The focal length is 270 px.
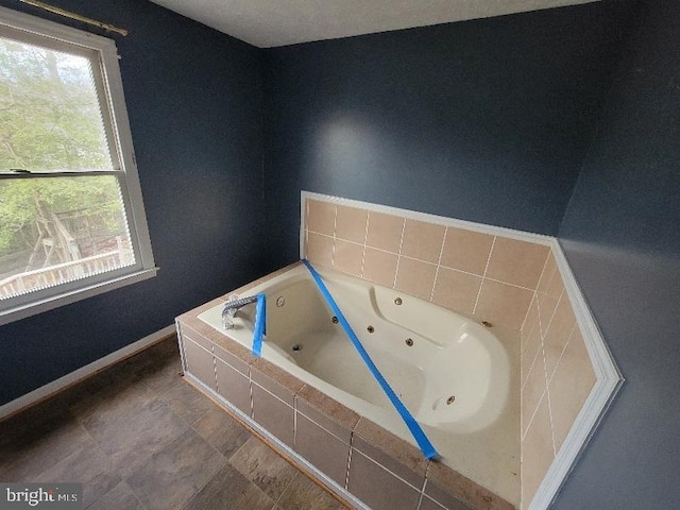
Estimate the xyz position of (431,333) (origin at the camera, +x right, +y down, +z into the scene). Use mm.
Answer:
(620, 527, 1843)

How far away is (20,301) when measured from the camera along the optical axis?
1.35m

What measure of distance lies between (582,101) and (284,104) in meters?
1.84

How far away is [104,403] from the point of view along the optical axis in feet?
4.98

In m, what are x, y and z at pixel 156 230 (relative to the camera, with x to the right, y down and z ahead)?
(-1.22, -0.17, 1.82)

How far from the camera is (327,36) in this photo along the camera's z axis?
1.75 meters

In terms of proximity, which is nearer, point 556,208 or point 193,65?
point 556,208

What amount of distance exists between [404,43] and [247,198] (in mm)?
1584

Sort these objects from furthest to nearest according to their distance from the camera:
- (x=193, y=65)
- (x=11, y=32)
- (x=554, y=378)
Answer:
(x=193, y=65), (x=11, y=32), (x=554, y=378)

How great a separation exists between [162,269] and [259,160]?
116cm

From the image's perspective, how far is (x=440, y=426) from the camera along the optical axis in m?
1.10

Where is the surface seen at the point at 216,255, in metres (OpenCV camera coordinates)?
(-1.02, 0.00, 2.26)

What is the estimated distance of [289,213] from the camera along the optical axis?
2385 millimetres

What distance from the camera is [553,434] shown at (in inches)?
31.2

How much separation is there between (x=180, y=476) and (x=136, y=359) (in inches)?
36.9

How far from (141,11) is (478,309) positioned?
2.56 meters

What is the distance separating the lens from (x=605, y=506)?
521mm

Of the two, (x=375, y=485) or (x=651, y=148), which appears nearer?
(x=651, y=148)

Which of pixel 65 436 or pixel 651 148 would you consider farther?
pixel 65 436

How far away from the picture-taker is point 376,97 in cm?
173

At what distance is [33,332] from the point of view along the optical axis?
1.42 meters

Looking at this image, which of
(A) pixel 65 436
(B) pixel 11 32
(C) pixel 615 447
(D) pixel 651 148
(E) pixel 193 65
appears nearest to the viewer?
(C) pixel 615 447

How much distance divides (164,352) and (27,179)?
4.06 feet
